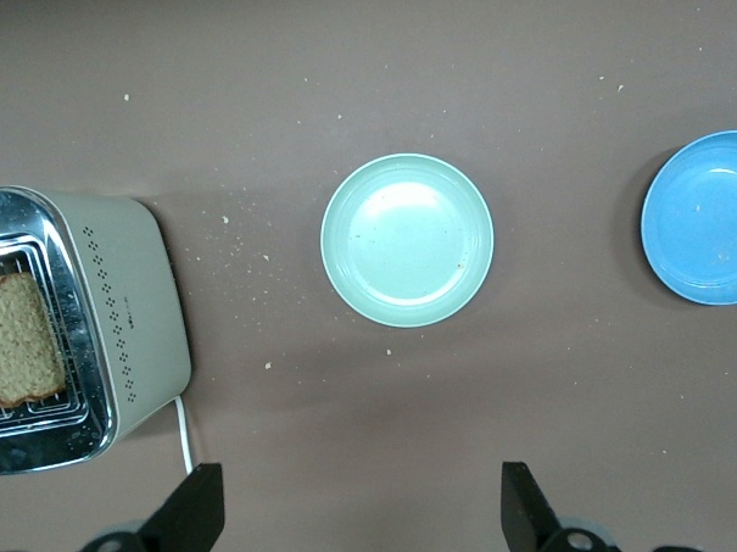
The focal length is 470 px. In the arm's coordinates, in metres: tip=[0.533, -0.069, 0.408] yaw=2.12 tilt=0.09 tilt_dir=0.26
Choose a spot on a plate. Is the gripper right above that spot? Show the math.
Plate: at (407, 224)
Spot straight below the gripper: (393, 288)
Error right in the image ≈ 0.017 m
Error up in the image ≈ 0.074 m
Image right, in the arm's axes = (cos(yaw), sin(yaw)) = (cos(2.12), sin(2.12)) = (-0.522, 0.853)
Image up, in the arm's axes = (-sin(yaw), cos(yaw)) = (-0.853, -0.522)
Move = error right * image right + error up * image up = 0.017 * (-0.522, 0.853) + 0.074 * (-0.853, -0.522) = (-0.072, -0.024) m
New position = tip + move = (0.533, -0.069) + (-0.072, -0.024) = (0.461, -0.093) m
Distance to move = sqrt((-0.072)^2 + (-0.024)^2) = 0.076 m
Lined up (within 0.02 m)? 0.076 >= 0.02, so no
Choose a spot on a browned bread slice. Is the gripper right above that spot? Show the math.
Browned bread slice: at (31, 362)
Spot straight below the gripper: (393, 288)
Error right in the image ≈ -0.310 m
Error up in the image ≈ -0.033 m
Image right, in the arm's axes = (cos(yaw), sin(yaw)) = (cos(2.12), sin(2.12)) = (-0.522, 0.853)
Image up, in the arm's axes = (-sin(yaw), cos(yaw)) = (-0.853, -0.522)
Move = error right * image right + error up * image up = -0.310 * (-0.522, 0.853) + (-0.033) * (-0.853, -0.522) = (0.190, -0.247) m
New position = tip + move = (0.533, -0.069) + (0.190, -0.247) = (0.723, -0.316) m
Distance to move = sqrt(0.190^2 + (-0.247)^2) = 0.312 m
Lined up (within 0.02 m)? 0.312 >= 0.02, so no
